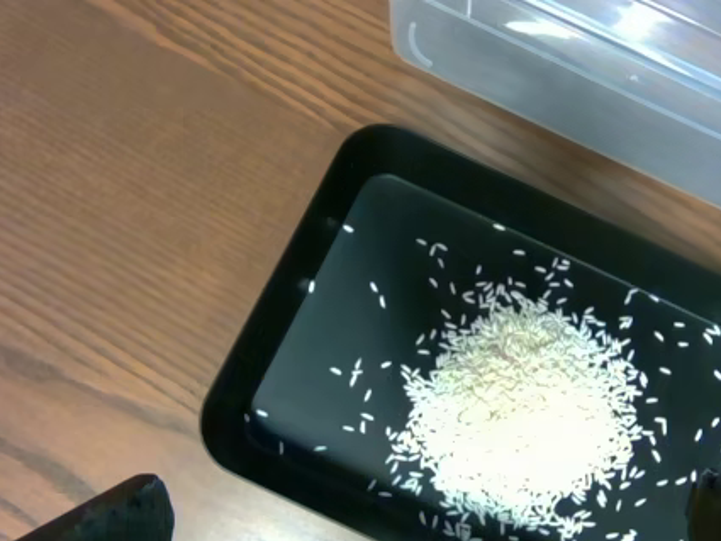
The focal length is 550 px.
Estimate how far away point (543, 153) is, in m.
0.33
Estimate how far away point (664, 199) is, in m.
0.33
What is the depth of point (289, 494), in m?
0.27
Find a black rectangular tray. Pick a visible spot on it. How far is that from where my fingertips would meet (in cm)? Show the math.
Where the fingertips would meet: at (426, 500), depth: about 9.5 cm
Black rectangular tray: at (406, 194), depth: about 31.6 cm
Forward = object depth - fingertip depth = 31.6 - 9.5 = 22.1 cm
Right of the fingertips: about -1.4 cm
Down from the fingertips: about -9.8 cm
Straight-line distance = sqrt(forward^2 + right^2 + down^2) = sqrt(22.1^2 + (-1.4)^2 + (-9.8)^2) = 24.2 cm
